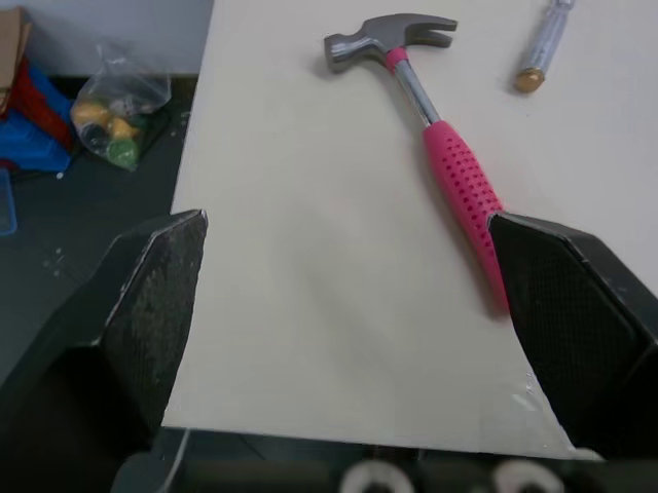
further back: the point at (179,346) or the hammer near (442,154): The hammer near (442,154)
further back: the point at (327,43) or the point at (384,271): The point at (327,43)
further back: the point at (205,71) or the point at (158,426): The point at (205,71)
